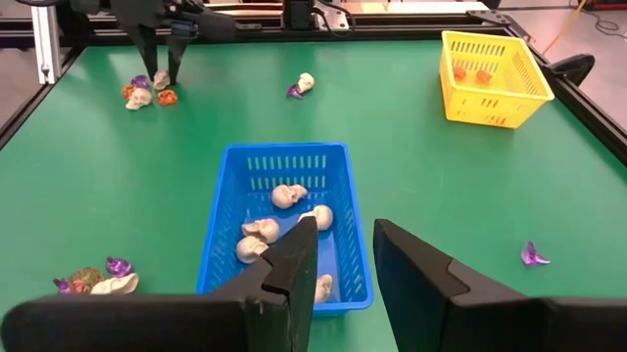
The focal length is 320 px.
The z-distance from the camera to the spot at pixel (290, 260) is 0.073 m.
The spot at pixel (403, 78) lies at roughly 0.486 m from the camera.
The spot at pixel (434, 307) lies at roughly 0.062 m from the camera.
The photo places the spot at pixel (349, 18) at a depth of 0.580 m.
The vector from the spot at pixel (434, 307) to the spot at pixel (290, 260) has a length of 0.032 m.
